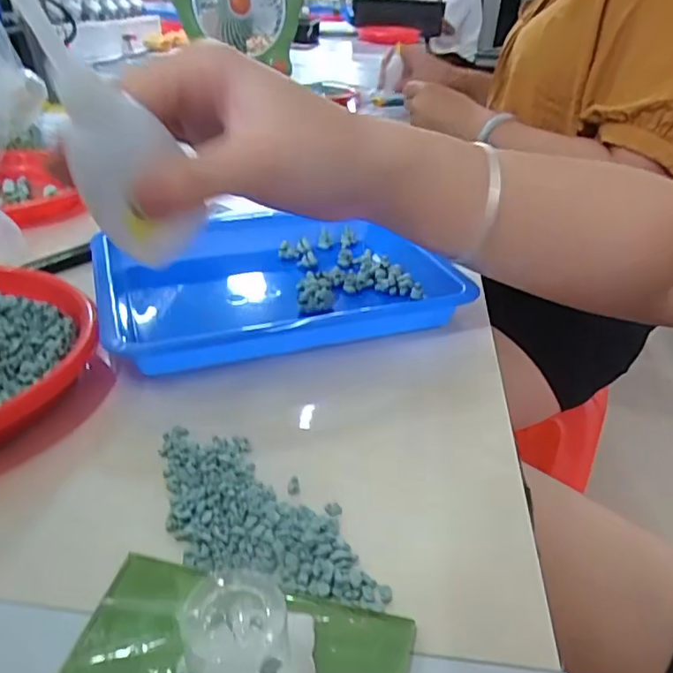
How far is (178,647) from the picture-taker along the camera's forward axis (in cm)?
16.1

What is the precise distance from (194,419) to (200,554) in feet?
0.27

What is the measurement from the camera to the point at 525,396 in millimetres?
788

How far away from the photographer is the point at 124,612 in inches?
6.76

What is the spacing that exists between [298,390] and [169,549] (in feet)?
0.36

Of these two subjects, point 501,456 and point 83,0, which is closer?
point 501,456

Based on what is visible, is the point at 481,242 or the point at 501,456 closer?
the point at 501,456

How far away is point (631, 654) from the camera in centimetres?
32.0

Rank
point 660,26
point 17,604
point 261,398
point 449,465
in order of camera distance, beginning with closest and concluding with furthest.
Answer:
1. point 17,604
2. point 449,465
3. point 261,398
4. point 660,26

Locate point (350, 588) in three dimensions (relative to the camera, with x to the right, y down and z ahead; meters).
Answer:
(0.005, 0.090, 0.184)

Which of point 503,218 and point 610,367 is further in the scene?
point 610,367

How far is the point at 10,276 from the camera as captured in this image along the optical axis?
0.34 meters

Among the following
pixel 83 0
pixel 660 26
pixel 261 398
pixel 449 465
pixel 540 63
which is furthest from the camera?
pixel 83 0

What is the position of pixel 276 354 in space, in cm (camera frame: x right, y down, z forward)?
(-3.4, 1.2, 31.7)

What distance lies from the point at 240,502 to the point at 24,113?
0.54m

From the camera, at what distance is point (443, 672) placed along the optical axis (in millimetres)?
164

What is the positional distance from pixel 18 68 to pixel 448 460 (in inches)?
23.23

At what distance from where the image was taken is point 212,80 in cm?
23.2

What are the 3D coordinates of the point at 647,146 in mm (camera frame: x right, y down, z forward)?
(317, -187, 597)

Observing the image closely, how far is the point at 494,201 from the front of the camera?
0.29m

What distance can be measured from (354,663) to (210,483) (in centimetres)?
9.2

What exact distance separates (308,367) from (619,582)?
25.4 centimetres

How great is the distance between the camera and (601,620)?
0.34 metres
